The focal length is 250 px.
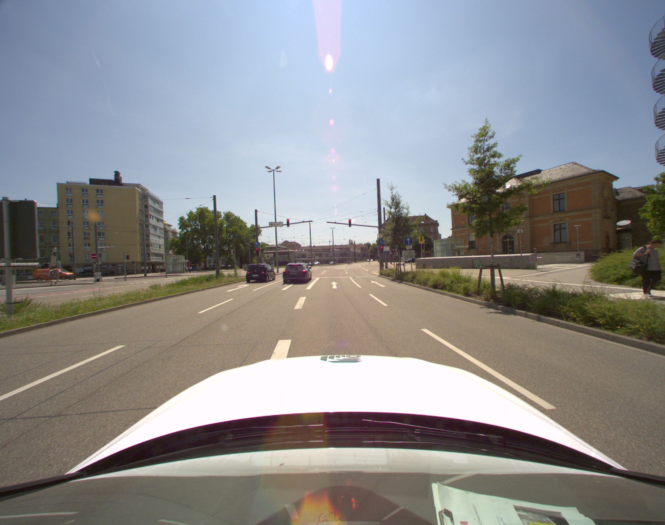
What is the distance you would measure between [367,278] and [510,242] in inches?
1157

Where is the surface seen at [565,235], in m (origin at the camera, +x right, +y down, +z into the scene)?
(34.35, -3.82, 37.38)

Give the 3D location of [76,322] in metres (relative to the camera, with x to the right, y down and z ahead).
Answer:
(-6.95, 1.62, 6.65)

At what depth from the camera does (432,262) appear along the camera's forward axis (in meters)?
31.3

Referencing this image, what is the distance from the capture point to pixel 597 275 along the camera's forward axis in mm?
11403

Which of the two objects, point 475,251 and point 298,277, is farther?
point 475,251

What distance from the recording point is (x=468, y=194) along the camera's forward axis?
9.02 meters

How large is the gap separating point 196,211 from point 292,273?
2831 inches

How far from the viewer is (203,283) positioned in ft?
57.3

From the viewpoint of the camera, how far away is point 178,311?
26.1ft

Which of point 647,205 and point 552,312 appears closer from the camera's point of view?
point 552,312

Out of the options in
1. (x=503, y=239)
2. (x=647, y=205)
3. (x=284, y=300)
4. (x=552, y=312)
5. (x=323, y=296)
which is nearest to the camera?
(x=552, y=312)

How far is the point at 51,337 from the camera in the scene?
17.1 ft

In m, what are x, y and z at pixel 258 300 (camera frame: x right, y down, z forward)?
(-3.25, 1.59, 10.27)

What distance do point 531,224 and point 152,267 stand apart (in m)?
93.5

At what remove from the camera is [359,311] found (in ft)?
25.0

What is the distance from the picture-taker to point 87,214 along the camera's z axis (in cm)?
6230

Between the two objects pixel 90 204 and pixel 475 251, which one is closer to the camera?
pixel 475 251

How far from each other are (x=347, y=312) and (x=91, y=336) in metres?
5.99

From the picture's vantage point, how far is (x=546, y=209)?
115 ft

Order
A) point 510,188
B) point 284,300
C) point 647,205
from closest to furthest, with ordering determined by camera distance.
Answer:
point 510,188 → point 284,300 → point 647,205

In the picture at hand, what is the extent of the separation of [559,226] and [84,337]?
51590mm

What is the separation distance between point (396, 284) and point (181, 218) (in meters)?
81.8
